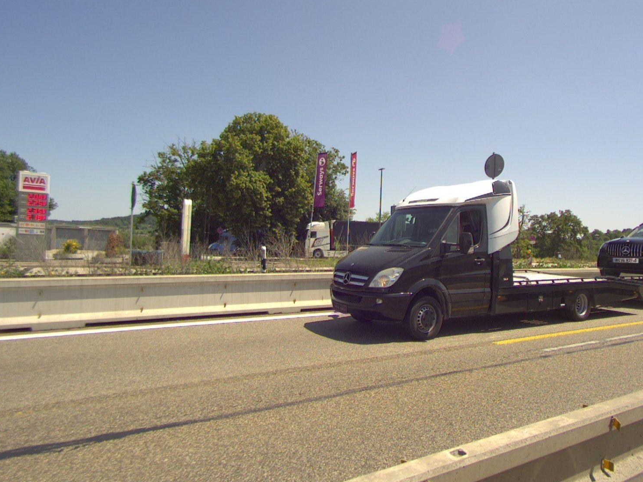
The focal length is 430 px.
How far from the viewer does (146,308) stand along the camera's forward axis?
7.88 meters

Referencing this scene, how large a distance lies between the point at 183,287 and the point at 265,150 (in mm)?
24127

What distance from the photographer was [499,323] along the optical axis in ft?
26.1

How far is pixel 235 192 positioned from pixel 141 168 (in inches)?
1147

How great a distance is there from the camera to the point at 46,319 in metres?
7.10

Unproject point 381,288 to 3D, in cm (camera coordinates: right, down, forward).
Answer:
(99, 75, 705)

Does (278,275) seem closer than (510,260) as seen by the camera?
No

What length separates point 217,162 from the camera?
3254 cm

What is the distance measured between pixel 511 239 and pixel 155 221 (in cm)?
4627

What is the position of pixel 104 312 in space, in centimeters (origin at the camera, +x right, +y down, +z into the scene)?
(-372, 118, 752)

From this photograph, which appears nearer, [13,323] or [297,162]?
[13,323]

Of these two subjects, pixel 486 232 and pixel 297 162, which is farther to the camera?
pixel 297 162

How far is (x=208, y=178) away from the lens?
1345 inches

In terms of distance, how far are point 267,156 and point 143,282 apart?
24518 mm

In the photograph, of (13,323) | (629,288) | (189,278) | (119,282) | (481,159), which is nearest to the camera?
(13,323)

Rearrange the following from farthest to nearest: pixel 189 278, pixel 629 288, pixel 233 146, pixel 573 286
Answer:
1. pixel 233 146
2. pixel 629 288
3. pixel 573 286
4. pixel 189 278

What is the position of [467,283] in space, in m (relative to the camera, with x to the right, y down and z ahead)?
(2.50, 0.70, 7.23)

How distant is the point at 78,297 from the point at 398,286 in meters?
5.36

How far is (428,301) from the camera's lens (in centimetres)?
697

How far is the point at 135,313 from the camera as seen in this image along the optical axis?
7.77 meters

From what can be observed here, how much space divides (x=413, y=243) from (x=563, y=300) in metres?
3.77

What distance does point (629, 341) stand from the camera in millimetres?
6646

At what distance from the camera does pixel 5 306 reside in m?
6.97
